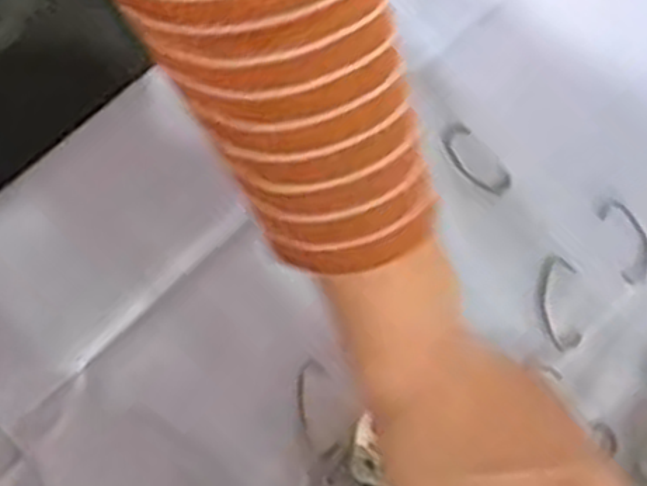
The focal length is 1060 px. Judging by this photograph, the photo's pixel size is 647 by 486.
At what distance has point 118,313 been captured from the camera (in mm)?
475

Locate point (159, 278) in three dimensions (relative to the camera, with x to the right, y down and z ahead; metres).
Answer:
(-0.073, 0.016, 0.478)

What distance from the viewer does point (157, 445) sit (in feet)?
1.489

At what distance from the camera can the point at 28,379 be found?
0.469m

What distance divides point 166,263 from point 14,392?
0.085 meters

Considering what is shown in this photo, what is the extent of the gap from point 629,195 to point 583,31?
8.7cm

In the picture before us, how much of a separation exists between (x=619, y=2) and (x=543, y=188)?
4.23 inches

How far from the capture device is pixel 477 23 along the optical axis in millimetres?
505

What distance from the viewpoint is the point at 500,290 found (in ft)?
1.521

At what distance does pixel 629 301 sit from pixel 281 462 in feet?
0.538

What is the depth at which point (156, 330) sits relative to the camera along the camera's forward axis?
47.1 cm

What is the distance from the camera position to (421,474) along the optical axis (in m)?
0.349

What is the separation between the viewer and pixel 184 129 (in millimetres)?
496

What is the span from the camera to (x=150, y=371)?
0.465 m

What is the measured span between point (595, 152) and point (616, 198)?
2.4 cm

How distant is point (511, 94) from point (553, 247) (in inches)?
3.01

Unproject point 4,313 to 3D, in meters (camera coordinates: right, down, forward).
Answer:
(-0.142, 0.031, 0.481)

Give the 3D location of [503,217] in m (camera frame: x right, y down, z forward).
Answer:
(0.080, -0.012, 0.473)
